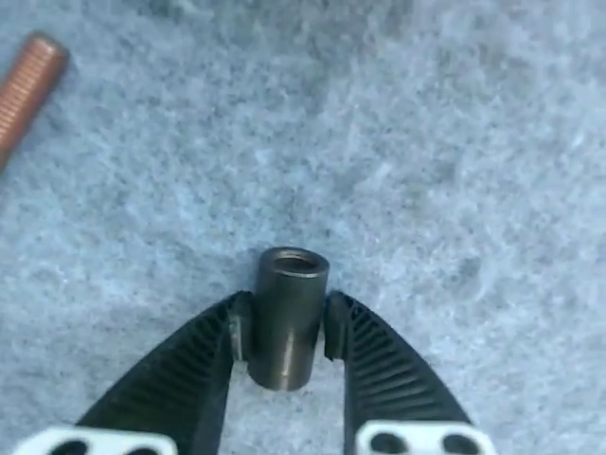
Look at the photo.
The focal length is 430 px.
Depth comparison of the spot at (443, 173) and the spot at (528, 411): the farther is the spot at (528, 411).
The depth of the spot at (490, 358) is 5 inches.
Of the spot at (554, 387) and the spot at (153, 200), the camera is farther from the spot at (554, 387).
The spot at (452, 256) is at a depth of 5 inches.
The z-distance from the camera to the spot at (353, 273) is 5 inches.
